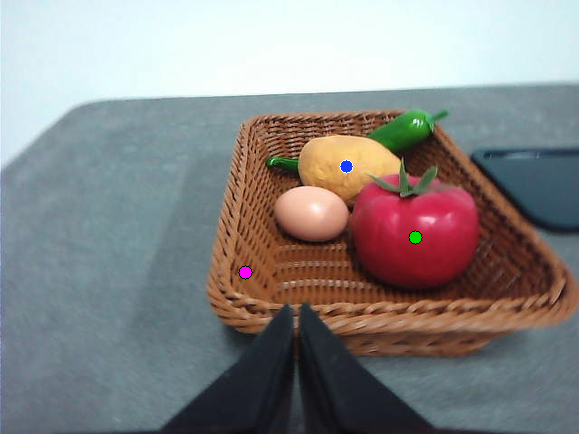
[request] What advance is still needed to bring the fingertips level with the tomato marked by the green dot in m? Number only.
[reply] 0.120
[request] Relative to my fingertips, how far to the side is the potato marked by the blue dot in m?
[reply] 0.040 to the right
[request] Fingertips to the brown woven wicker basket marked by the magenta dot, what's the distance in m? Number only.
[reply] 0.133
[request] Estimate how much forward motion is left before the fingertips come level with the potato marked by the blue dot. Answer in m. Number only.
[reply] 0.227
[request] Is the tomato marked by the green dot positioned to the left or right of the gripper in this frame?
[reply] right
